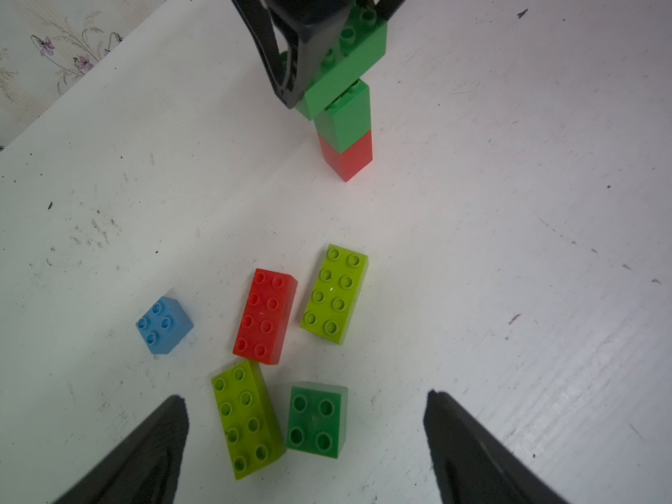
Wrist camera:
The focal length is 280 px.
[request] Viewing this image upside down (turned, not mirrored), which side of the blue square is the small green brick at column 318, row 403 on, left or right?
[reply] left
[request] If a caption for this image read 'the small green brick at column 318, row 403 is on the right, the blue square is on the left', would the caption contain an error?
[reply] no
